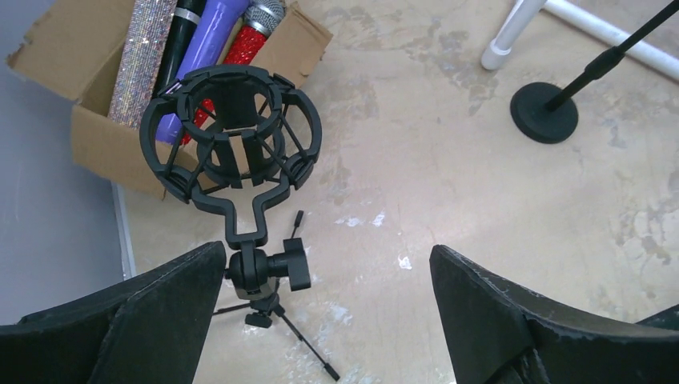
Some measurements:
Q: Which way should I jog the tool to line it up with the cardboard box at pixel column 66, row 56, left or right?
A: left
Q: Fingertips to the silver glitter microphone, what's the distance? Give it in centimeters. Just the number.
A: 36.5
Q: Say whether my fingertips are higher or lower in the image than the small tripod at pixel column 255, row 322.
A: higher
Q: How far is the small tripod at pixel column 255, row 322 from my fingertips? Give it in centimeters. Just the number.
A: 29.2
